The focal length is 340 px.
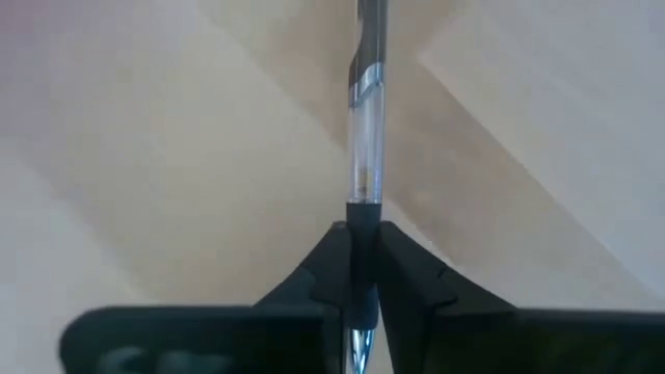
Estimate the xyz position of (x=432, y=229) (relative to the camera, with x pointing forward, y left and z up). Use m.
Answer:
(0.134, -0.040, -0.017)

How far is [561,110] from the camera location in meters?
0.14

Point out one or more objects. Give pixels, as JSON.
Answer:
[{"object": "clear-barrelled pen", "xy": [366, 156]}]

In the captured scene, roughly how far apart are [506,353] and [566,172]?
0.13 m

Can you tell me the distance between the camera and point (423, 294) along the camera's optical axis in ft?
0.21

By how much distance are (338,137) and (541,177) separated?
84 mm

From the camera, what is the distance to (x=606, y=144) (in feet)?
0.45

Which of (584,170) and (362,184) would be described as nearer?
(362,184)

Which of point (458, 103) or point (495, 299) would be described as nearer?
point (495, 299)

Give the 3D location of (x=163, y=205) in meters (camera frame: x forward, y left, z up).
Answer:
(0.134, 0.067, -0.008)

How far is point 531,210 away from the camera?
0.14 m

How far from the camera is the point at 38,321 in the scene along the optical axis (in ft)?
0.42

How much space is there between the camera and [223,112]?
0.14 metres

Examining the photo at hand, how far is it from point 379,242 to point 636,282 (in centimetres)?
11.8

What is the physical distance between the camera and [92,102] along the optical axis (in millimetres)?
137

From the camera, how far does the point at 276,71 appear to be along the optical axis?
14.0 cm

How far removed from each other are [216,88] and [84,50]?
58mm
